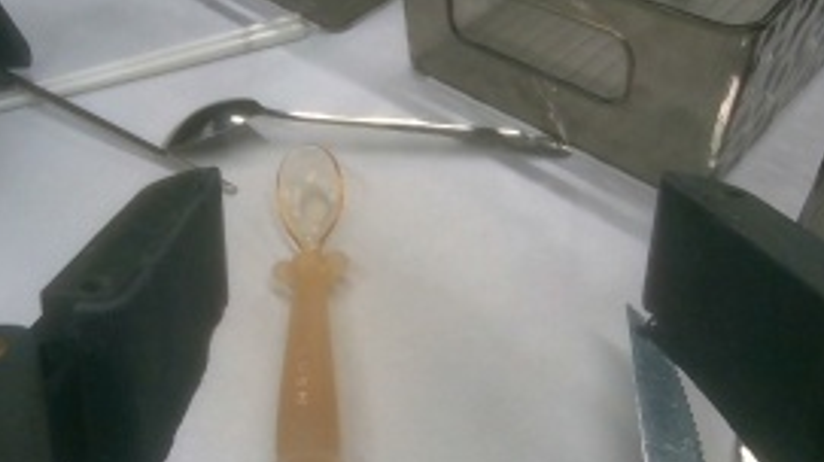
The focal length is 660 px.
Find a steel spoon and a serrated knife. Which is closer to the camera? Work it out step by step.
Steel spoon: at (223, 117), depth ≈ 31.5 cm
Serrated knife: at (670, 436), depth ≈ 17.1 cm
Depths: 17.1 < 31.5
Closer: serrated knife
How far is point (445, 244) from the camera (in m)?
0.246
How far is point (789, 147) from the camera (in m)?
0.259
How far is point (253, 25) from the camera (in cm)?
37.4
